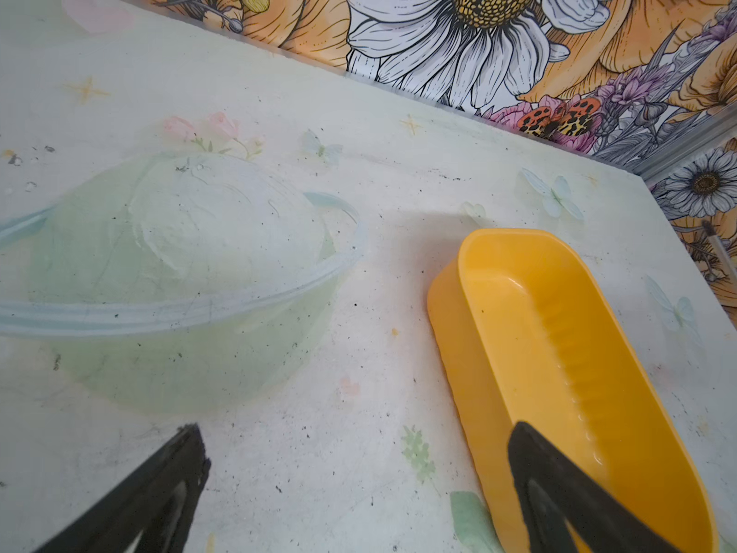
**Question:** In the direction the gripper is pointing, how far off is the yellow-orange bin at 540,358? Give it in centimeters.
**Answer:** 17.7 centimeters

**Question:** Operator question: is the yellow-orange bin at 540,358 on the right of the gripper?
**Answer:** yes

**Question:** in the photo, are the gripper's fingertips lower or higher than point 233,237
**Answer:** lower

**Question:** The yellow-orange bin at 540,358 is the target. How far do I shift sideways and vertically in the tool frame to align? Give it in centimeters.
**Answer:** right by 17.9 centimeters and down by 12.7 centimeters

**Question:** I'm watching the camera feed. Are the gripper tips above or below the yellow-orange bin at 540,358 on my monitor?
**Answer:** below

